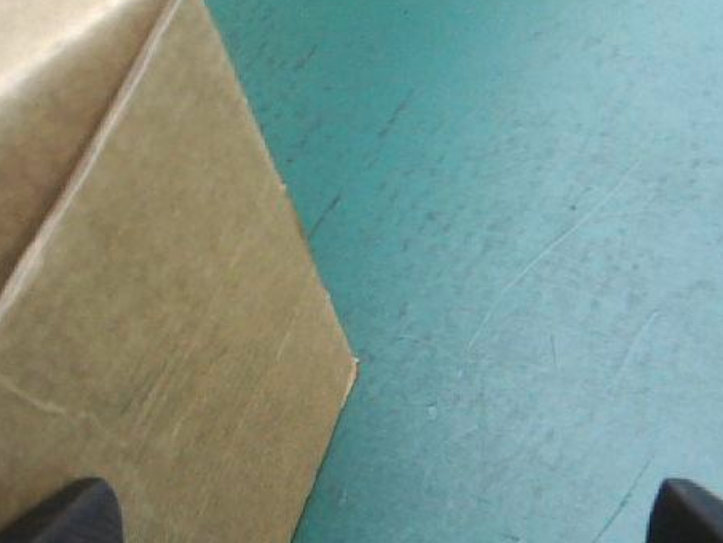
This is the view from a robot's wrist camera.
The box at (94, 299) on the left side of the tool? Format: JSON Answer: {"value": true}
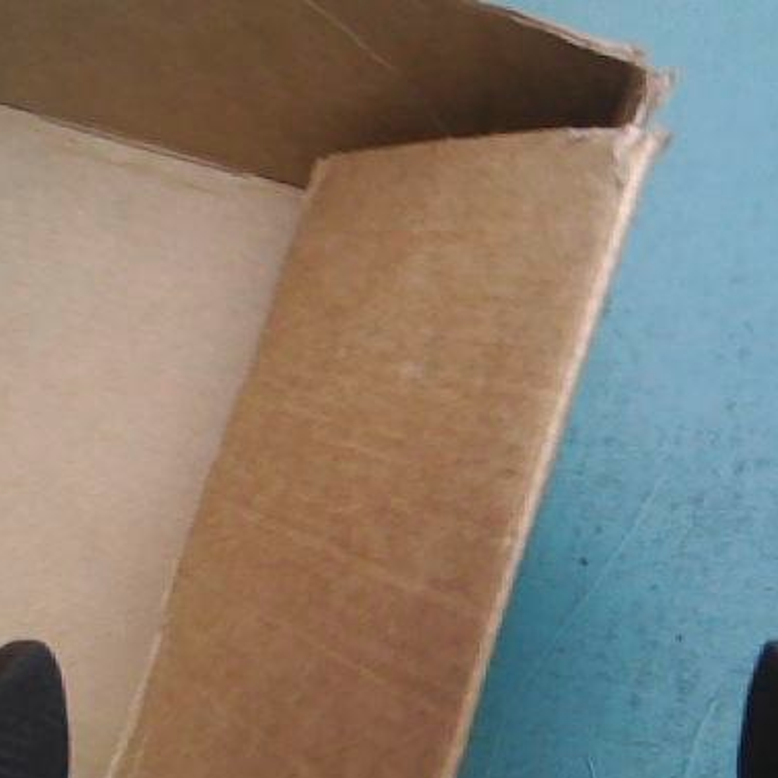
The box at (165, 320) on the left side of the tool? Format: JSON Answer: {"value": true}
